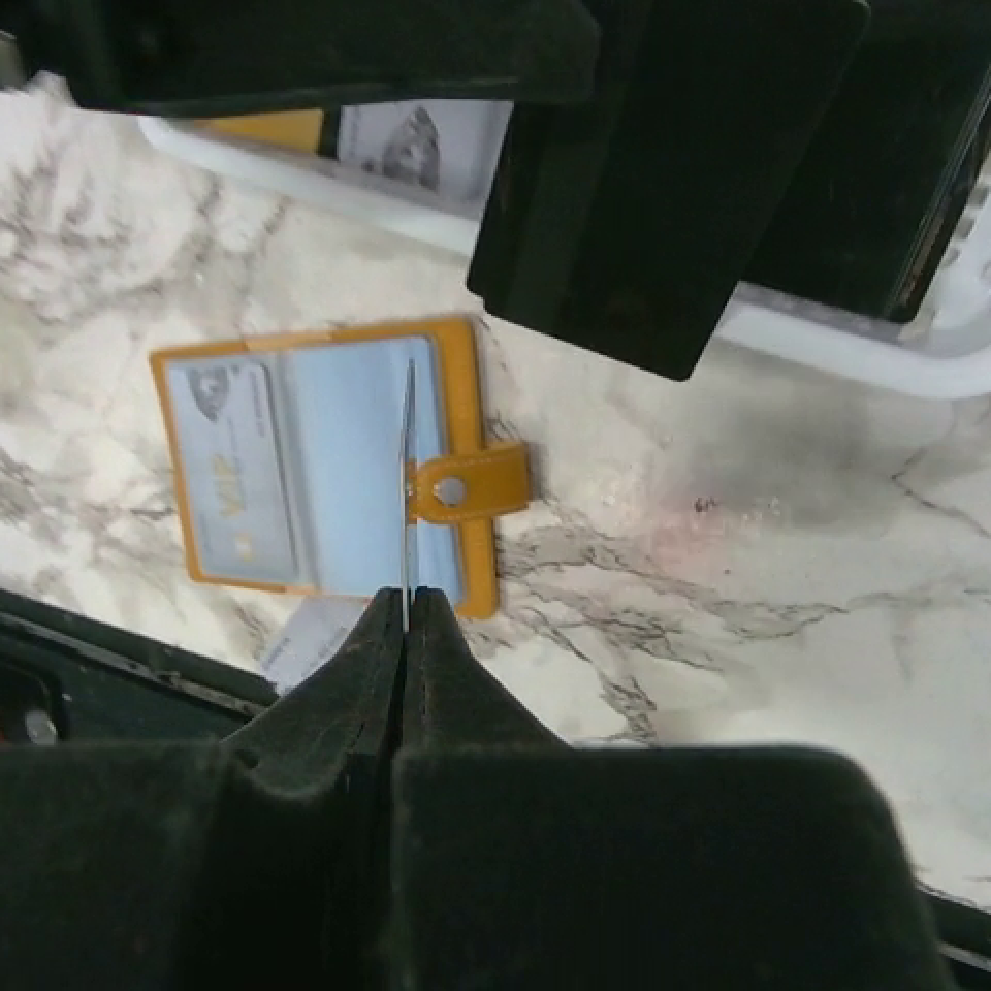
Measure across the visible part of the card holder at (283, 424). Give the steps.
True size ≈ 9.7 cm
Opposite edges: (331, 331), (358, 594)
Size in the image = √((358 − 331)² + (594 − 331)²) = 264 px
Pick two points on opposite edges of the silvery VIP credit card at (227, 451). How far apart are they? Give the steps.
True size ≈ 9.2 cm
Opposite edges: (213, 357), (247, 578)
Size in the image = √((247 − 213)² + (578 − 357)²) = 224 px
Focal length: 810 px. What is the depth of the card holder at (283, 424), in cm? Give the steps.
Distance = focal length × true size ÷ size in the image = 810 × 9.7 ÷ 264 = 29.8 cm
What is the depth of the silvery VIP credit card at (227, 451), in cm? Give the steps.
Distance = focal length × true size ÷ size in the image = 810 × 9.2 ÷ 224 = 33.3 cm
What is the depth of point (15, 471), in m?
0.437
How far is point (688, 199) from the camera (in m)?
0.155
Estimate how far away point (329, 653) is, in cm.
33.8
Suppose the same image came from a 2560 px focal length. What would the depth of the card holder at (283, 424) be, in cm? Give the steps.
Distance = focal length × true size ÷ size in the image = 2560 × 9.7 ÷ 264 = 94.1 cm
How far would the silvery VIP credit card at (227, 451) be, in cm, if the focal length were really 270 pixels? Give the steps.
Distance = focal length × true size ÷ size in the image = 270 × 9.2 ÷ 224 = 11.1 cm
